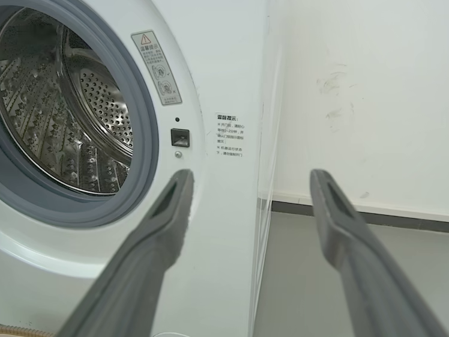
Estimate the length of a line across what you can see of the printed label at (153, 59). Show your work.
True span ≈ 8.2 cm
Edges: (141, 32), (174, 103)
Span in pixels = √((174 − 141)² + (103 − 32)²) = 78 px
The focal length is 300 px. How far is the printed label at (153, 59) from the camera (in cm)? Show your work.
Depth = focal length × true span / span in pixels = 300 × 8.2 / 78 = 31.5 cm
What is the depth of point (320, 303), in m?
0.724
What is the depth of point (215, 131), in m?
0.326
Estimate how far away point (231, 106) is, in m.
0.311
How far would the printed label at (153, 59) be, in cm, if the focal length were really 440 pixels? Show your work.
Depth = focal length × true span / span in pixels = 440 × 8.2 / 78 = 46.3 cm
